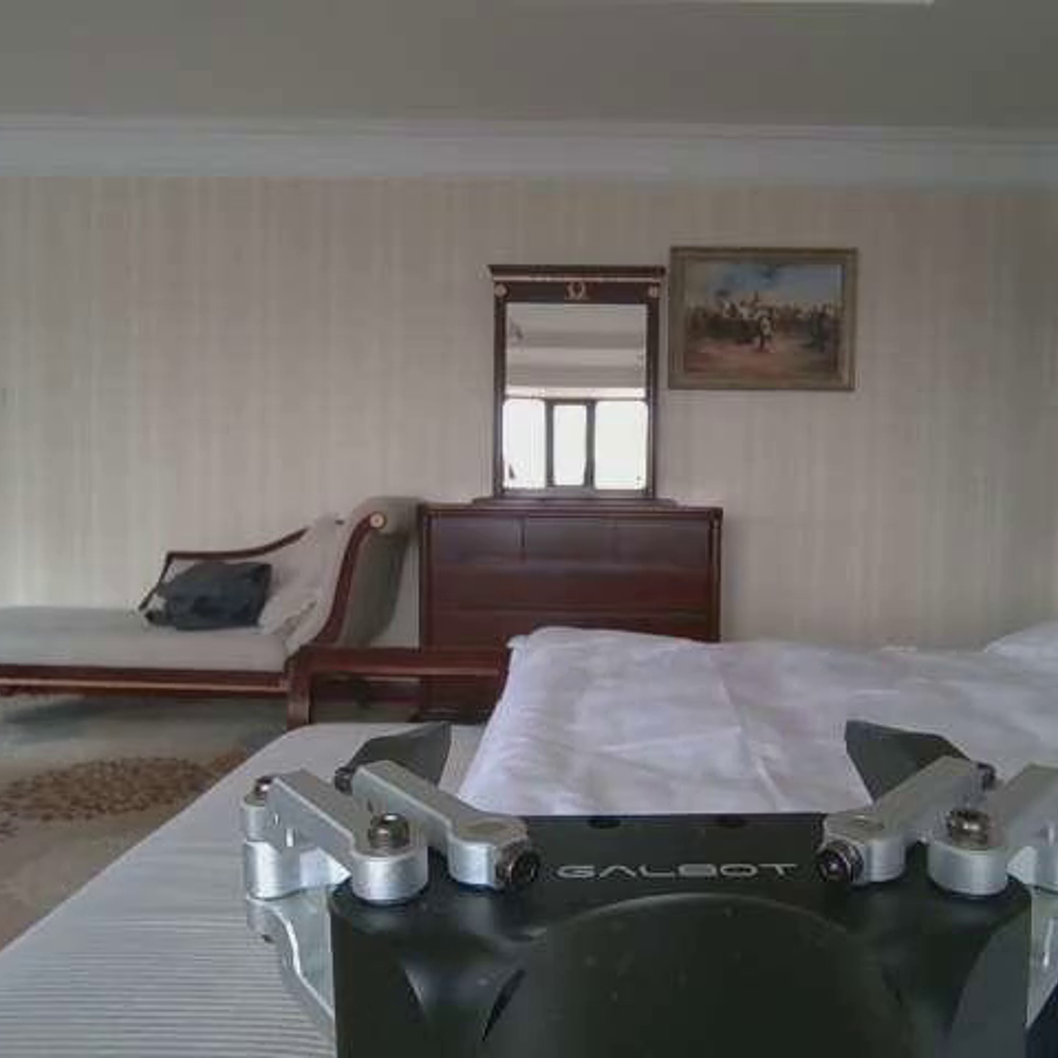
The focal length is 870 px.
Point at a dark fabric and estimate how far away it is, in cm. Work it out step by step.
Pixel: (214, 594)
Edge pixels: (155, 595), (265, 595)
Span in the image = 265 - 155 = 110 px
Physical span ≈ 40.8 cm
Depth = focal length × physical span / span in the image = 870 × 40.8 / 110 = 322.7 cm
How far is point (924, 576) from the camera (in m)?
3.800
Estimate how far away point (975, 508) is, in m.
3.785
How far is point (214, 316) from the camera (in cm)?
372.7
